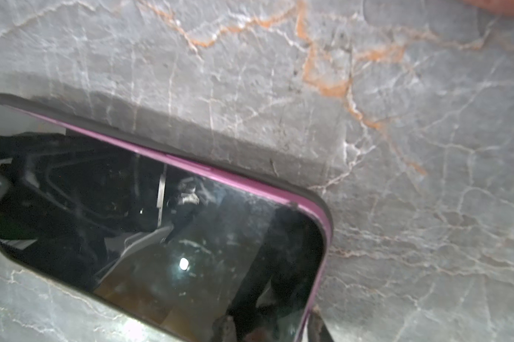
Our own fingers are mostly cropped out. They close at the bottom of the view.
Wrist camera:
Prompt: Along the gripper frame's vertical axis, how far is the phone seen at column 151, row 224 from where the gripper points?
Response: Up: 1.3 inches

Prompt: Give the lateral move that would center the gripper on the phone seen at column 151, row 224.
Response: Left: 1.7 inches

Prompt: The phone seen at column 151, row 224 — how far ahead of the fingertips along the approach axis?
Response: 0.7 inches

